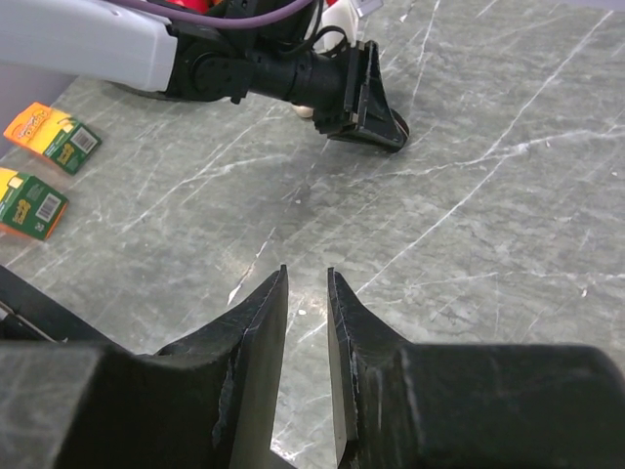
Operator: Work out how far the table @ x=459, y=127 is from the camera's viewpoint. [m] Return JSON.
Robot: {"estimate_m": 0.498}
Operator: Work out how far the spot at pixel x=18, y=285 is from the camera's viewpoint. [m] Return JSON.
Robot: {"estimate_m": 0.519}
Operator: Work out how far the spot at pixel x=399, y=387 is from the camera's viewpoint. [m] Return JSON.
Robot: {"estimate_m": 0.041}
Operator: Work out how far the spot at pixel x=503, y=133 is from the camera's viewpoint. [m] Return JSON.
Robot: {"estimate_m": 0.482}
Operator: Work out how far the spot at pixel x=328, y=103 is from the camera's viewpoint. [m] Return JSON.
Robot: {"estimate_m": 0.422}
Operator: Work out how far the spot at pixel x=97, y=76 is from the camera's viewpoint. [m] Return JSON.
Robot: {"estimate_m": 0.290}
